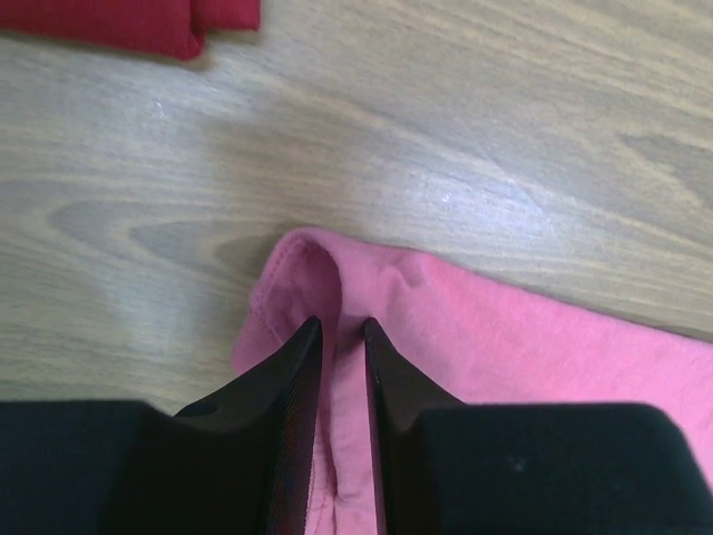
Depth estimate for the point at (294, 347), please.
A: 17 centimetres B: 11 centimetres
B
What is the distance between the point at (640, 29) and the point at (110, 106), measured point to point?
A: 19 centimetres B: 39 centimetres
A
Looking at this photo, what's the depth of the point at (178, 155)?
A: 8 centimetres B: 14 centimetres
B
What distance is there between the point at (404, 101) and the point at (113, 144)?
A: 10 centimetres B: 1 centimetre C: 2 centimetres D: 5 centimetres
A
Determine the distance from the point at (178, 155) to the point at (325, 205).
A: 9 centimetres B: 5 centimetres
B
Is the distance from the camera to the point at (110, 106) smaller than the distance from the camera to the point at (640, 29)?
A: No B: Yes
B
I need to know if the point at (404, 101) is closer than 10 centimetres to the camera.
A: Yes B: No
B
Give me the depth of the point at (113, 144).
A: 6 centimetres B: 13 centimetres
B
